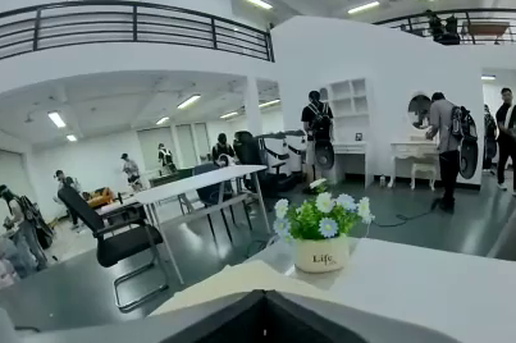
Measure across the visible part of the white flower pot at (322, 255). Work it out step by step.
Real size ≈ 12.3 cm
Opposite edges: (294, 256), (349, 253)
Size in the image = √((349 − 294)² + (256 − 253)²) = 55 px
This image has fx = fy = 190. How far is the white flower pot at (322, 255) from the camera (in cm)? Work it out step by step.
Distance = focal length × real size ÷ size in the image = 190 × 12.3 ÷ 55 = 42.5 cm
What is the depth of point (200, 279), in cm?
153.5
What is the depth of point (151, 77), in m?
2.814
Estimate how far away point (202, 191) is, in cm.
219.6
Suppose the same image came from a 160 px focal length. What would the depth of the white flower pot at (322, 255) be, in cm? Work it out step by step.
Distance = focal length × real size ÷ size in the image = 160 × 12.3 ÷ 55 = 35.8 cm
